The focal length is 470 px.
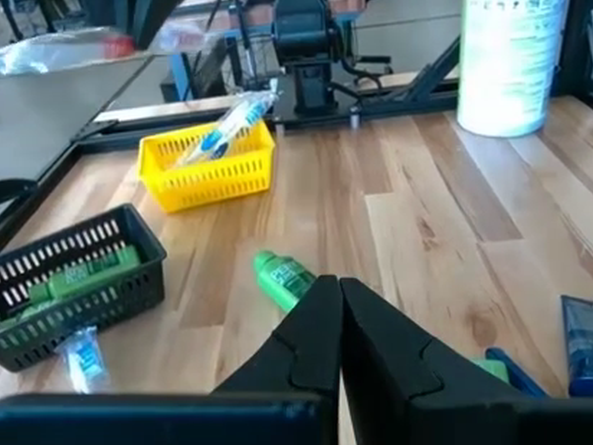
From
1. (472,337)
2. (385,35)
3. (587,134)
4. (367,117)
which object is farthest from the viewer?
(385,35)

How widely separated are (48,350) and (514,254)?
1.302ft

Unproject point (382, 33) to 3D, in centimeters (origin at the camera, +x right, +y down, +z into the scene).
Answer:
(67.9, -149.3, 368.9)

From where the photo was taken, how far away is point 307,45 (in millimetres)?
611

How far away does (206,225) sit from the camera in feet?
1.670

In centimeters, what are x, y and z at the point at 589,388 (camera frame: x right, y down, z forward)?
(17.2, 9.7, 27.0)

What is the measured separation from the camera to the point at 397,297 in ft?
1.249

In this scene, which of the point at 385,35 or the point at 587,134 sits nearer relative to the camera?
the point at 587,134

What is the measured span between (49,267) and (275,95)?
0.342m

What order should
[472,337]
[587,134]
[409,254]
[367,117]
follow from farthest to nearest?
1. [367,117]
2. [587,134]
3. [409,254]
4. [472,337]

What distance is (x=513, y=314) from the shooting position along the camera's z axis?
348mm

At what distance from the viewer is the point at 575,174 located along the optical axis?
1.607 feet

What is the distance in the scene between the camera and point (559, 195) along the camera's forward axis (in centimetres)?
46.5

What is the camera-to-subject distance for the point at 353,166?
0.573m

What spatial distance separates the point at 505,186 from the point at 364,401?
1.527 ft

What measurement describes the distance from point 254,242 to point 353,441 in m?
0.233

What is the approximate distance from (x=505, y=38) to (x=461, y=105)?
10.9 centimetres

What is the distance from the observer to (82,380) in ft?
1.109

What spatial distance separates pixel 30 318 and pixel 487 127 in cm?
53.0

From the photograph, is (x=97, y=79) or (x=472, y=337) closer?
(x=472, y=337)

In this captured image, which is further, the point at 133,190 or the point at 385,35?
the point at 385,35

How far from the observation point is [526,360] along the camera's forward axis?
31.4 centimetres

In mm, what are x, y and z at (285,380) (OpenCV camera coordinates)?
(-1, 21, 61)
